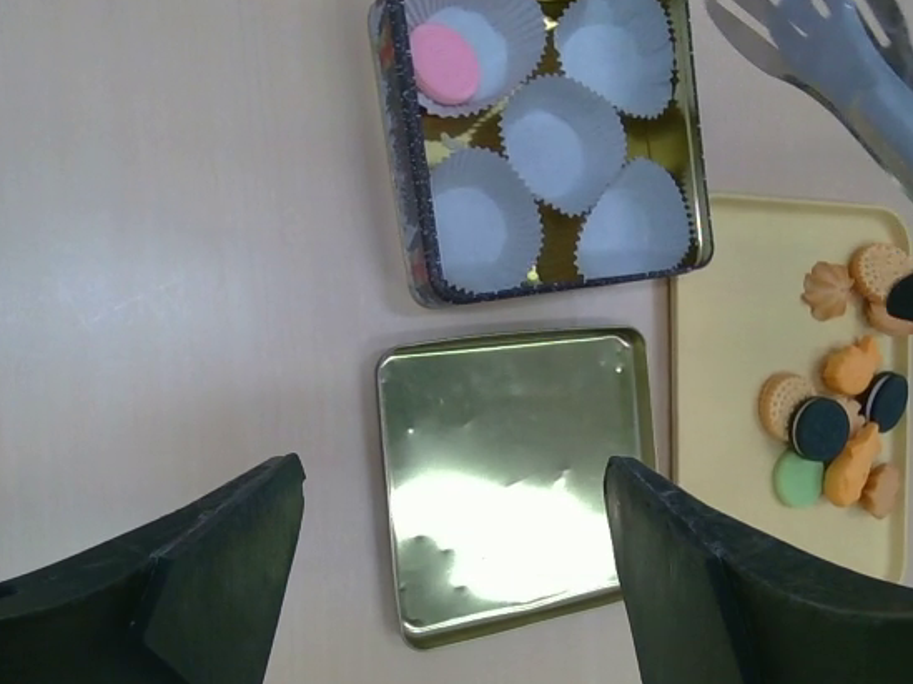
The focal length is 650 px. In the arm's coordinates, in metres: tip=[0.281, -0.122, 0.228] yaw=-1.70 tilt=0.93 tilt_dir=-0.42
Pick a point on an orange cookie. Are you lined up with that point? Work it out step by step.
Orange cookie: at (782, 395)
Spot straight below the gripper: (324, 424)
Offset right in the picture ~ 0.313 m
Offset up in the picture ~ 0.012 m
Picture right, in the arm's axes = (cos(yaw), sin(yaw)) = (cos(-1.70), sin(-1.70)) = (-0.129, -0.992)
Picture up, in the arm's axes = (-sin(yaw), cos(yaw)) = (0.992, -0.129)
Move = offset right * picture right + offset up * picture up = 0.313 * (-0.129, -0.992) + 0.012 * (0.992, -0.129) = (-0.028, -0.312) m
New position = tip + move = (0.281, -0.122) + (-0.028, -0.312) = (0.253, -0.434) m
Length of the move = sqrt((-0.028)**2 + (-0.312)**2) = 0.313 m
Lined up (within 0.02 m)? 0.313 >= 0.02, so no
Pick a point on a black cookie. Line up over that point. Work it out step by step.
Black cookie: at (819, 430)
Spot straight below the gripper: (324, 424)
Offset right in the picture ~ 0.333 m
Offset up in the picture ~ -0.012 m
Picture right, in the arm's axes = (cos(yaw), sin(yaw)) = (cos(-1.70), sin(-1.70)) = (-0.129, -0.992)
Picture up, in the arm's axes = (-sin(yaw), cos(yaw)) = (0.992, -0.129)
Move = offset right * picture right + offset up * picture up = 0.333 * (-0.129, -0.992) + (-0.012) * (0.992, -0.129) = (-0.055, -0.329) m
New position = tip + move = (0.281, -0.122) + (-0.055, -0.329) = (0.226, -0.451) m
Length of the move = sqrt((-0.055)**2 + (-0.329)**2) = 0.334 m
Lined up before moving (within 0.02 m)? 0.334 >= 0.02, so no
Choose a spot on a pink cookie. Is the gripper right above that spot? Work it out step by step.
Pink cookie: at (446, 62)
Spot straight below the gripper: (324, 424)
Offset right in the picture ~ 0.063 m
Offset up in the picture ~ 0.194 m
Picture right, in the arm's axes = (cos(yaw), sin(yaw)) = (cos(-1.70), sin(-1.70)) = (-0.129, -0.992)
Picture up, in the arm's axes = (-sin(yaw), cos(yaw)) = (0.992, -0.129)
Move = offset right * picture right + offset up * picture up = 0.063 * (-0.129, -0.992) + 0.194 * (0.992, -0.129) = (0.184, -0.088) m
New position = tip + move = (0.281, -0.122) + (0.184, -0.088) = (0.465, -0.210) m
Length of the move = sqrt(0.184**2 + (-0.088)**2) = 0.204 m
Lined up (within 0.02 m)? 0.204 >= 0.02, so no
